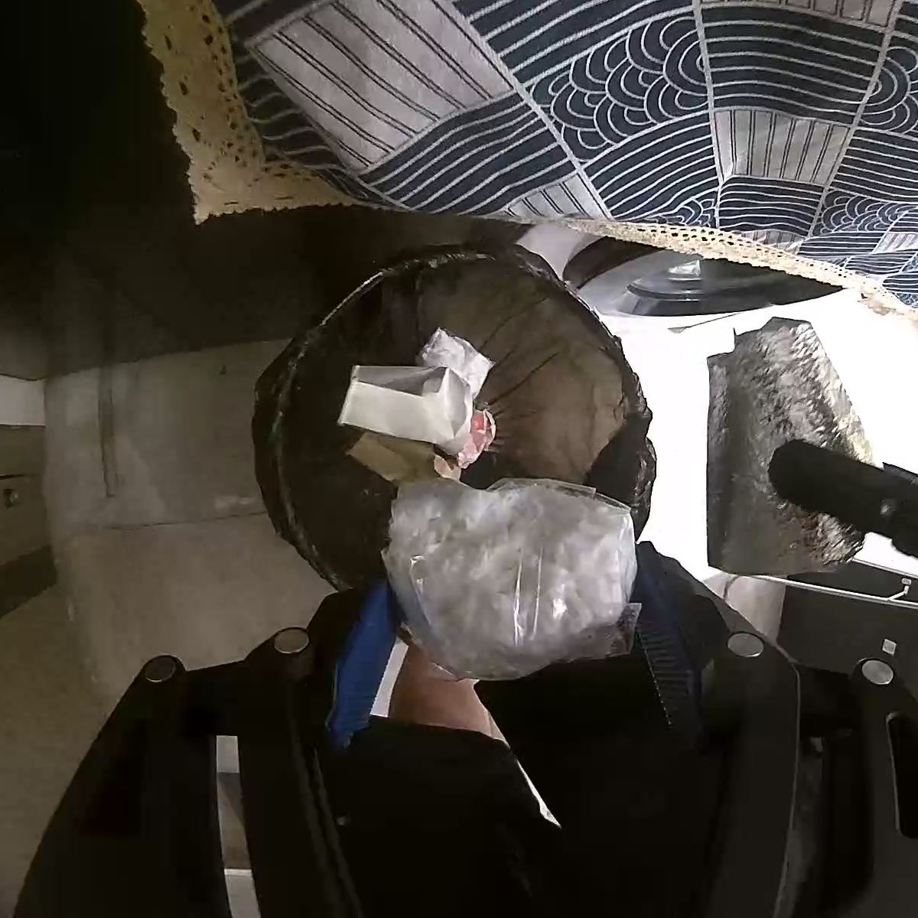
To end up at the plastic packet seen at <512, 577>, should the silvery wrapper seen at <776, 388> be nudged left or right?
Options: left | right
left
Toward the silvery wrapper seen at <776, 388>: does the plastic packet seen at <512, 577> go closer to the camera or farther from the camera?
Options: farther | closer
farther
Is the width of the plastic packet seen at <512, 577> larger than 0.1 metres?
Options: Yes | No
No
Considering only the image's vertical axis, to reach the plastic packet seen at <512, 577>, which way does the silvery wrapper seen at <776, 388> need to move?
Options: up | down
down
